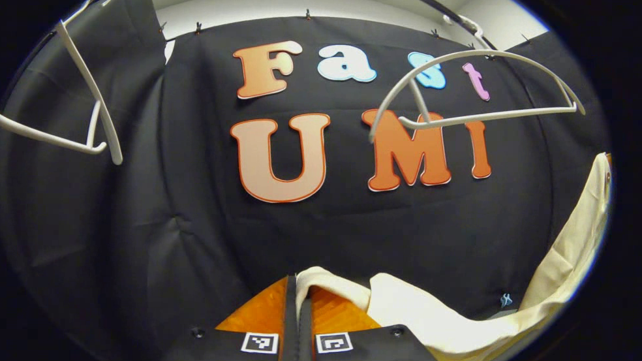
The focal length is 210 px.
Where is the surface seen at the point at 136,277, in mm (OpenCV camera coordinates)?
(-493, 308, 339)

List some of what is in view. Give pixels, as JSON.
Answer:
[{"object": "cream garment", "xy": [468, 324]}, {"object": "bare white hanger", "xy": [472, 96]}]

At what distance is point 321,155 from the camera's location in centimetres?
68.9

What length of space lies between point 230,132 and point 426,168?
28.93 inches

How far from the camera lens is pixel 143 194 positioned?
18.78 inches

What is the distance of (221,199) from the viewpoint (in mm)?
674

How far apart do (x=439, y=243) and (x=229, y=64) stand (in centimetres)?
116.9

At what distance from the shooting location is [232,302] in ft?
1.964

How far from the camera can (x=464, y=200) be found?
701 millimetres

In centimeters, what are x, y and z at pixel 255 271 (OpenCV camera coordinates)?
(-23.2, 38.0, 67.3)

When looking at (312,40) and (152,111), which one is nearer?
(152,111)

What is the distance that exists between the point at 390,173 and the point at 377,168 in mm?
55

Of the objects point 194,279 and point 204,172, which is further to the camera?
point 204,172

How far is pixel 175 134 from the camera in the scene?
614 mm

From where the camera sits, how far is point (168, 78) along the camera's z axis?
0.626 meters

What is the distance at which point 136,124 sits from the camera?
0.478m

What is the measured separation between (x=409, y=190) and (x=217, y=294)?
81.2cm
